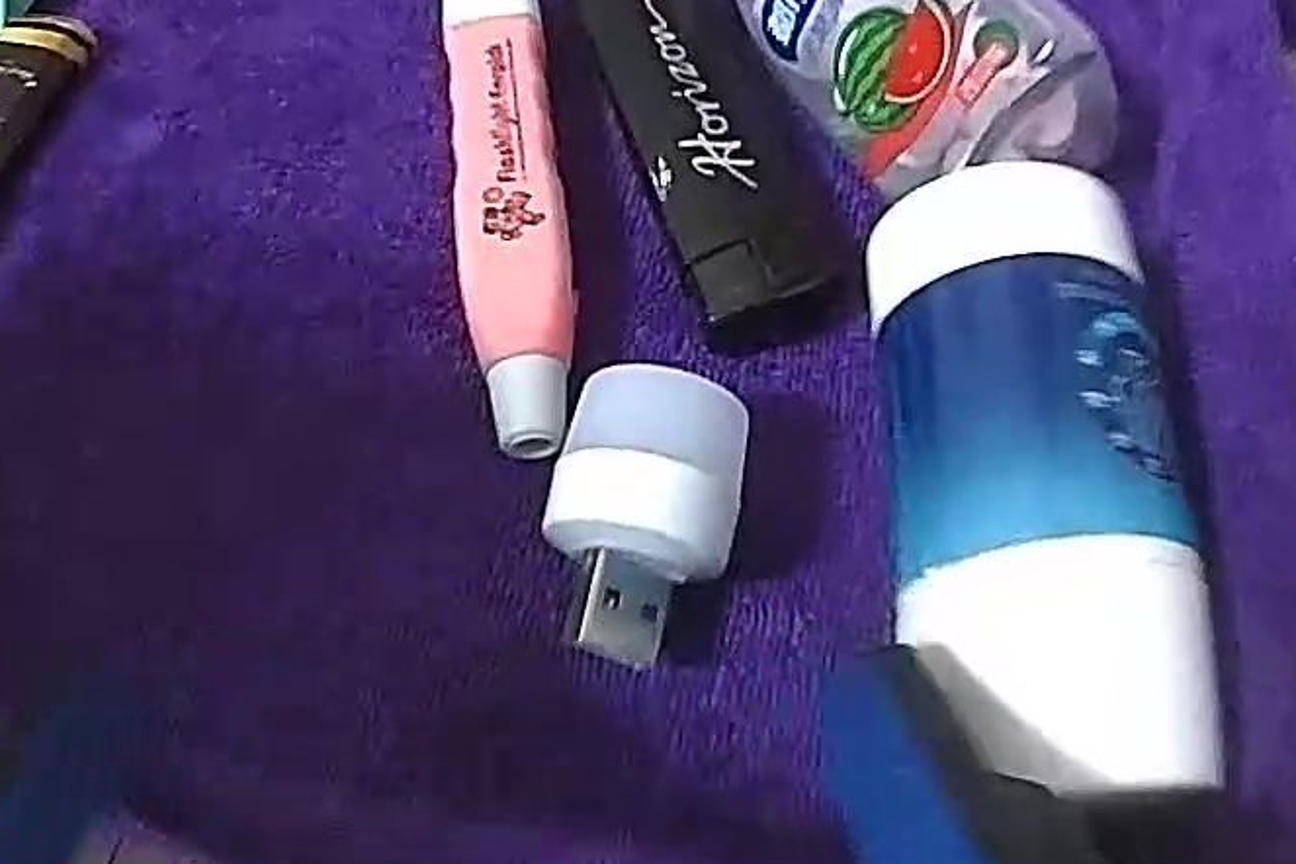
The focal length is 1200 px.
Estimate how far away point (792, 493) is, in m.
0.15
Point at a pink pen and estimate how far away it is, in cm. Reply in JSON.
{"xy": [511, 188], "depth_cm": 17.5}
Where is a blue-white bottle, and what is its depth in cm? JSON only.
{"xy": [1044, 462], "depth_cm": 11.5}
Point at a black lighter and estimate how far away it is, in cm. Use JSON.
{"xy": [702, 139], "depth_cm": 17.3}
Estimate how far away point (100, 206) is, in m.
0.21
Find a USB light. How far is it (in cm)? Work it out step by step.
Location: (634, 472)
Edge pixels: (606, 657), (677, 371)
Span in the image = √((677 - 606)² + (657 - 371)²) = 295 px
True span ≈ 3.5 cm
Distance from the camera = focal length × true span / span in the image = 1200 × 3.5 / 295 = 14.2 cm
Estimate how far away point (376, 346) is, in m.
0.18
